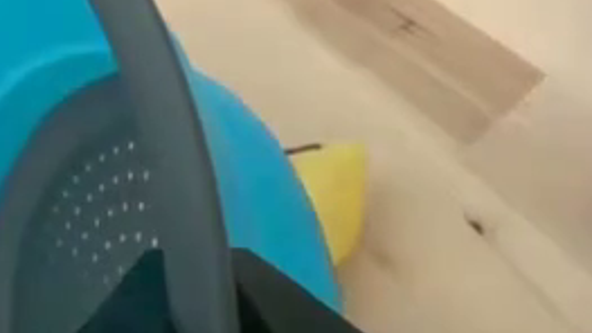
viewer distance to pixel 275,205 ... 4.9 inches
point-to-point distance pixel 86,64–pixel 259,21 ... 8.2 inches
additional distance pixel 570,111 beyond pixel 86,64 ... 4.7 inches
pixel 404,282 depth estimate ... 10.8 inches
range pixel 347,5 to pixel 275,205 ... 8.9 inches
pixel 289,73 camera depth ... 13.2 inches
